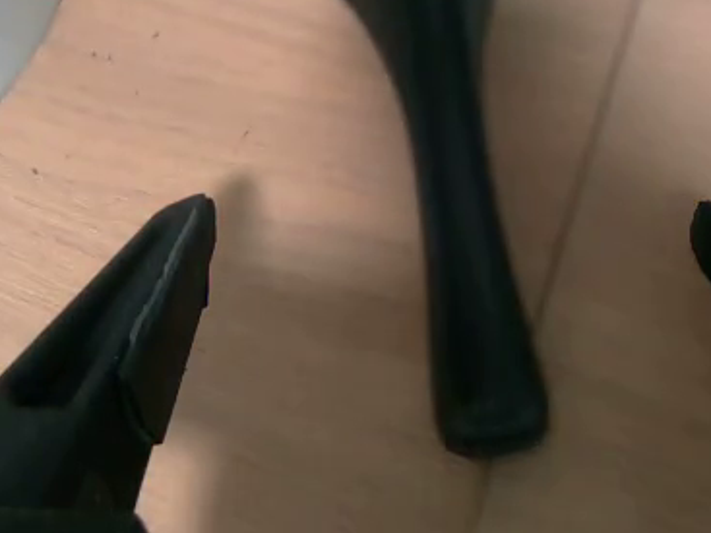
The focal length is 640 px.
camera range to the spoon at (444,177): 14 cm.
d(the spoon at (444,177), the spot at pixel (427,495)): 7 cm.
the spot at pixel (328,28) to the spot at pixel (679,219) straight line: 10 cm.
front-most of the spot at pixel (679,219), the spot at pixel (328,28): The spot at pixel (679,219).
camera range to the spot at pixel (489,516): 13 cm.
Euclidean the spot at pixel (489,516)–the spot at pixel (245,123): 11 cm.
